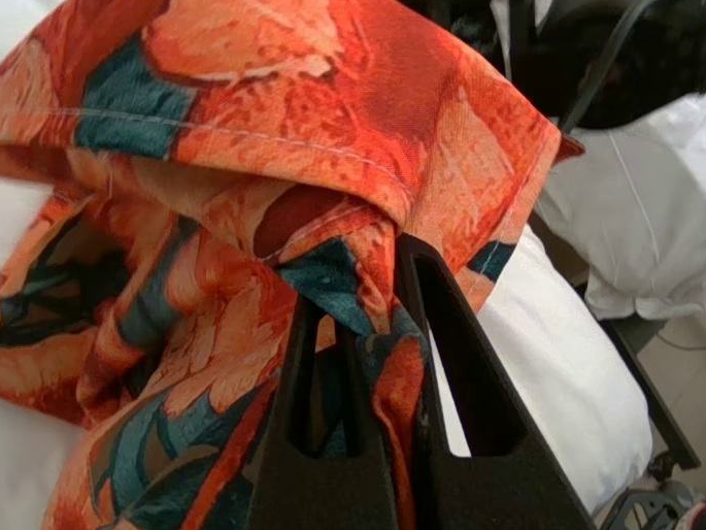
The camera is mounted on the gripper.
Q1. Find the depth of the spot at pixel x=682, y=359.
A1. About 72.4 in.

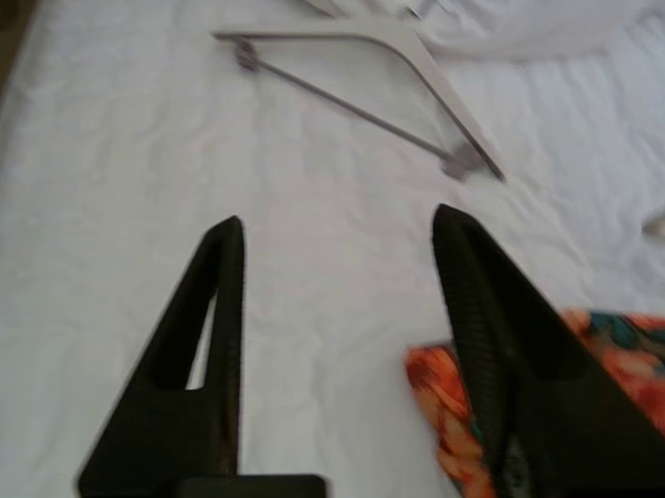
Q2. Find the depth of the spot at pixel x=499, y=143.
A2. About 28.0 in.

